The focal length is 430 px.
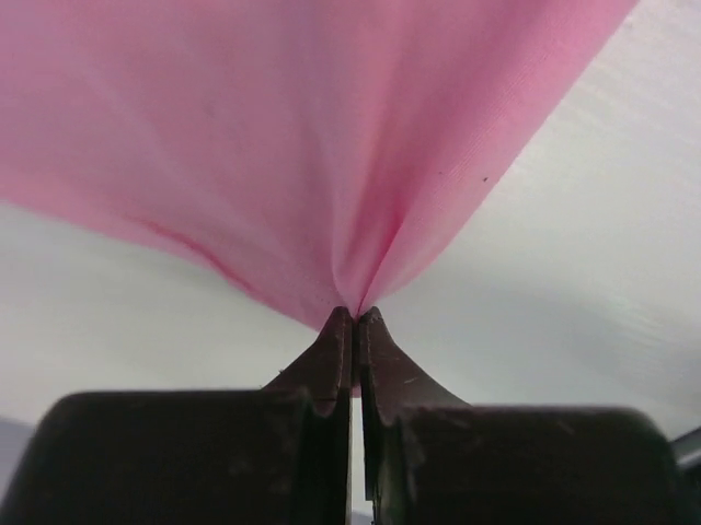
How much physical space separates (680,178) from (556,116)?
0.046 metres

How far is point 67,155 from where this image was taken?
0.153m

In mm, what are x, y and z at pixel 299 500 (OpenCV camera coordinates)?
(-5, 22, 40)

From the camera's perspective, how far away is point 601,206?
0.140 m

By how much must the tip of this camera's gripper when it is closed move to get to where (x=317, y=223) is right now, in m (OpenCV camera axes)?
(-0.015, -0.034, 0.007)

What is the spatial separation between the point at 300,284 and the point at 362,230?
43 mm

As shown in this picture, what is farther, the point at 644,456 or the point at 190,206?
the point at 190,206

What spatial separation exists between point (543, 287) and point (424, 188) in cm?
6.8

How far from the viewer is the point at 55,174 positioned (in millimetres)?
158

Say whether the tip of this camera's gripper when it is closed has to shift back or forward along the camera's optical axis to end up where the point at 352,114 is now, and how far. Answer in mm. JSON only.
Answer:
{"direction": "back", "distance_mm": 23}

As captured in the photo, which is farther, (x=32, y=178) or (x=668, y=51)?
(x=32, y=178)

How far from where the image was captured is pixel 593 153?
0.129 metres

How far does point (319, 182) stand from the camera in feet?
0.474

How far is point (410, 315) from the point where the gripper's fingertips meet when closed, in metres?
0.043

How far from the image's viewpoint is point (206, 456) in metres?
0.031

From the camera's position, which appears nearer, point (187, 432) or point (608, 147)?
point (187, 432)

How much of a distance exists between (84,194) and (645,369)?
0.248 metres

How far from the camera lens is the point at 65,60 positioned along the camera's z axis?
130mm

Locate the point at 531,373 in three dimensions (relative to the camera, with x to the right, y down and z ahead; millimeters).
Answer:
(84, 53, 203)

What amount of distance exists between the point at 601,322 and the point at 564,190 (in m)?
0.069

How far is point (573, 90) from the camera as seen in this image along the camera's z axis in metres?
0.117

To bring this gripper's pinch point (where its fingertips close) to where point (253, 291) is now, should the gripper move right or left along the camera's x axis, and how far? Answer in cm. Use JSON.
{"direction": "left", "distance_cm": 4.5}

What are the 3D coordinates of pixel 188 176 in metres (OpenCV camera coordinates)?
(-0.059, -0.031, 0.150)

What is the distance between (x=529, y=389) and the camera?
212 mm

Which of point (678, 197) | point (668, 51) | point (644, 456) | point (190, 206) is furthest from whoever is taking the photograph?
point (190, 206)

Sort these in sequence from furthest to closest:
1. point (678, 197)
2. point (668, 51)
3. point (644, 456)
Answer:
1. point (678, 197)
2. point (668, 51)
3. point (644, 456)

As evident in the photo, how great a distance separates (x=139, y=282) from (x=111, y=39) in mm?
105
